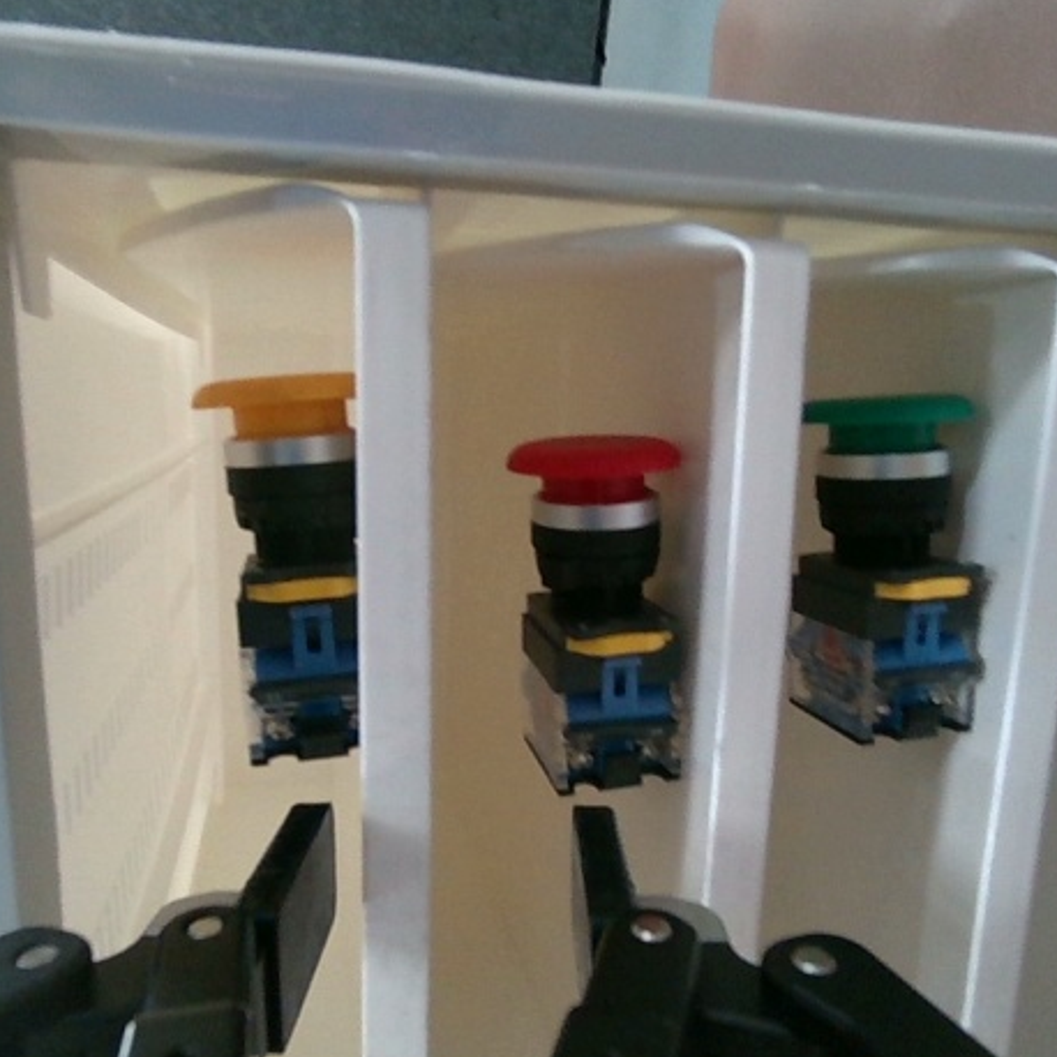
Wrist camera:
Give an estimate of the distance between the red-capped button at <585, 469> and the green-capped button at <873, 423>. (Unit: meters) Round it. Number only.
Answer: 0.06
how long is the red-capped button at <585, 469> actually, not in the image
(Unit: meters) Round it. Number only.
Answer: 0.03
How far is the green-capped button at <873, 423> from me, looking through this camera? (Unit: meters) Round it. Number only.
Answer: 0.19
